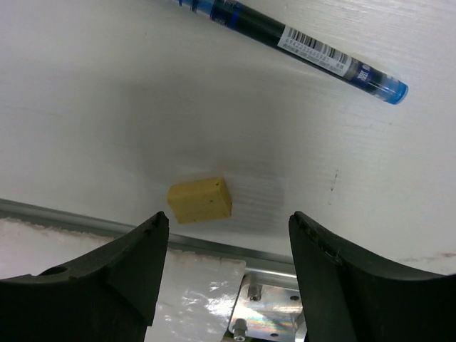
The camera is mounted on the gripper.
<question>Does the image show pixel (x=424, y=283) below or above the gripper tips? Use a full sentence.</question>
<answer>In the image, pixel (x=424, y=283) is below the gripper tips.</answer>
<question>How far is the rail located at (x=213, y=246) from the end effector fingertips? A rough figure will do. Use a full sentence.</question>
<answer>The Euclidean distance from the gripper fingertips to the rail located at (x=213, y=246) is 0.06 m.</answer>
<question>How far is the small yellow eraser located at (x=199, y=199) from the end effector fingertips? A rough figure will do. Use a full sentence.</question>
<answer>The Euclidean distance from the gripper fingertips to the small yellow eraser located at (x=199, y=199) is 0.02 m.</answer>
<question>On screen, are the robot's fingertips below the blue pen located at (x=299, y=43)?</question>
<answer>Yes.</answer>
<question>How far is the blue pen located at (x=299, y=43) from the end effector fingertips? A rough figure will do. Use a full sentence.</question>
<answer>The Euclidean distance from the gripper fingertips to the blue pen located at (x=299, y=43) is 0.09 m.</answer>
